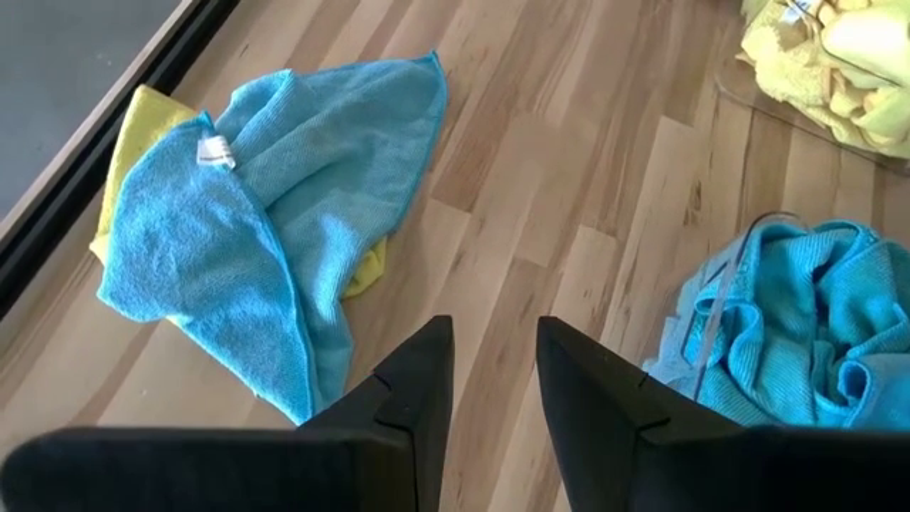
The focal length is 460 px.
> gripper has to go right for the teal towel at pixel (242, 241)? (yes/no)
No
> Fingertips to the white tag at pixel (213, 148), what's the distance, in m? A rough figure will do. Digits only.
0.29
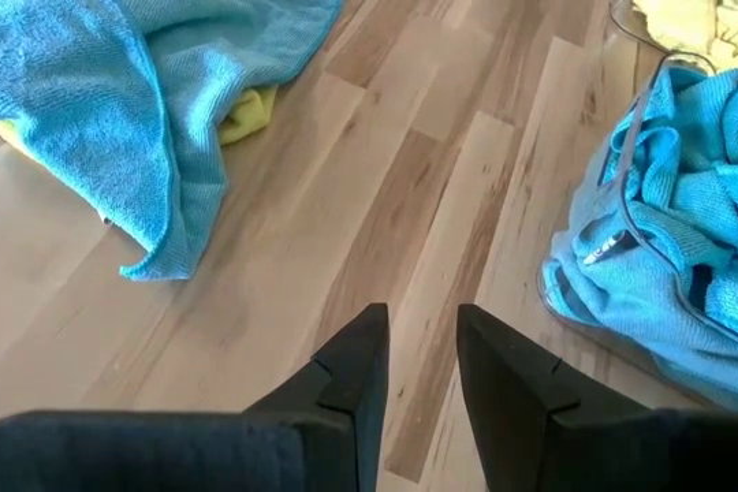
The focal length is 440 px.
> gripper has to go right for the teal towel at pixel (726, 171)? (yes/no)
Yes
